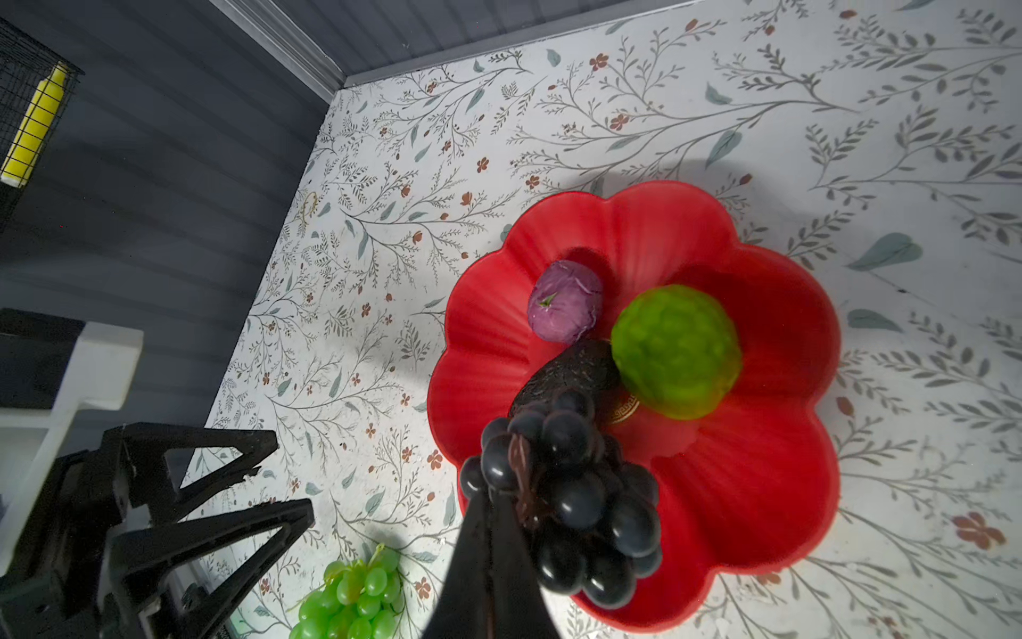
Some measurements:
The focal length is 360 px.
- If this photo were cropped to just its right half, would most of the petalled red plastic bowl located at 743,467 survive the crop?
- yes
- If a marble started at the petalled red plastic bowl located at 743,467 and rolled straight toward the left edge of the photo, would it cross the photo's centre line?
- yes
